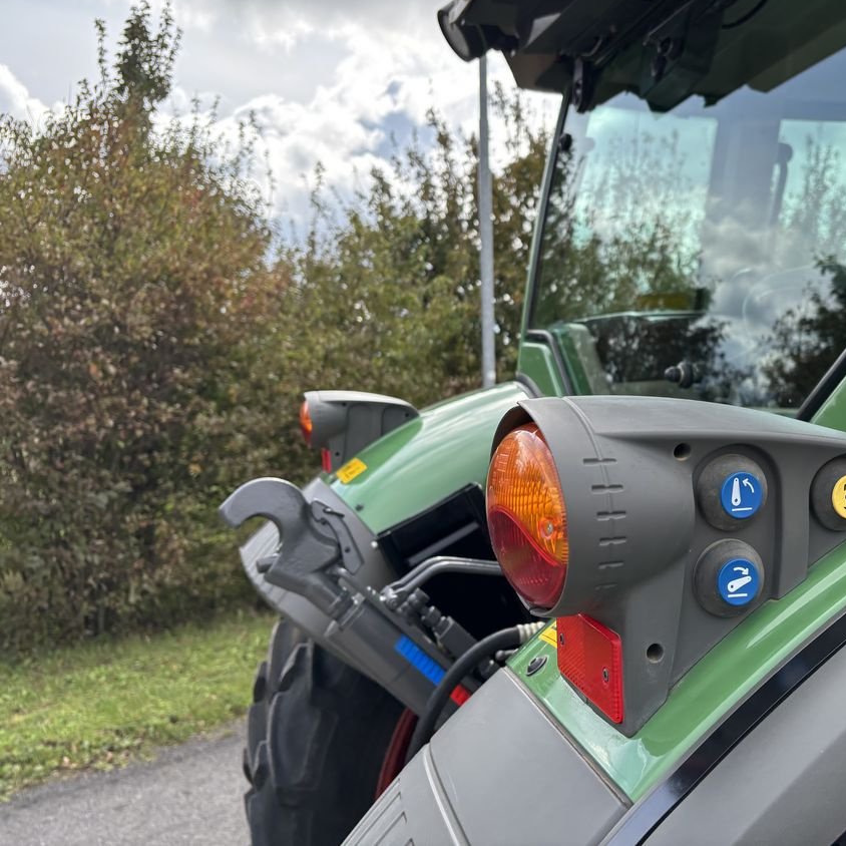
(1) Next: overall length of the orange lens @ x=528, y=515.
1. 25.2 centimetres
2. 13.7 centimetres
Solution: 2.
(2) Who's closer to the camera, the light housing @ x=667, y=526 or the black hose @ x=453, y=682?
1. the light housing
2. the black hose
Solution: 1.
